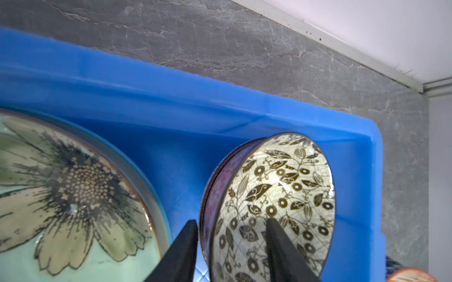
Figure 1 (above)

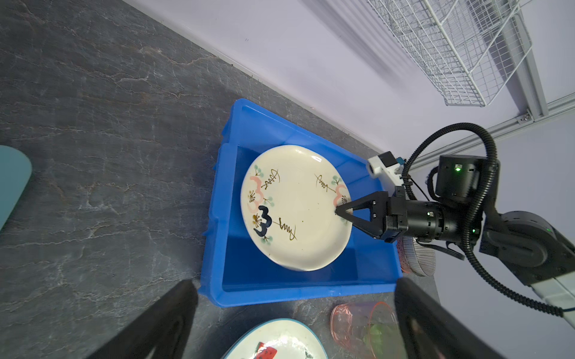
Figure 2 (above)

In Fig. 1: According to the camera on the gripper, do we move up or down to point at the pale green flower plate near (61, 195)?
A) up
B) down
A
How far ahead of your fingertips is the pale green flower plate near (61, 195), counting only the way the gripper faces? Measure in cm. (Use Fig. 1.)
1.0cm
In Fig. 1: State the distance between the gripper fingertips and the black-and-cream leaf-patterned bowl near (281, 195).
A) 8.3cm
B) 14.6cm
A
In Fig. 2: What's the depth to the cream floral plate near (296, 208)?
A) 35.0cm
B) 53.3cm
A
